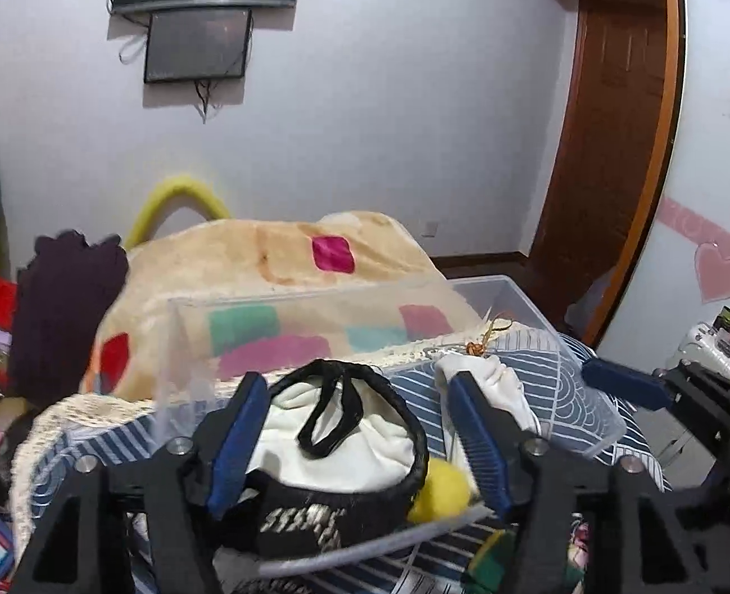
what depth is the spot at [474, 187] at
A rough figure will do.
Approximately 1.88 m.

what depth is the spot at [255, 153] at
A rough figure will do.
Approximately 1.31 m.

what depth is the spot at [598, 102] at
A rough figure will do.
Approximately 1.48 m.

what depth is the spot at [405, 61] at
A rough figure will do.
Approximately 1.32 m.

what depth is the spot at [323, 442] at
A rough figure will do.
Approximately 0.15 m.

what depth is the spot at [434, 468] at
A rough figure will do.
Approximately 0.17 m.

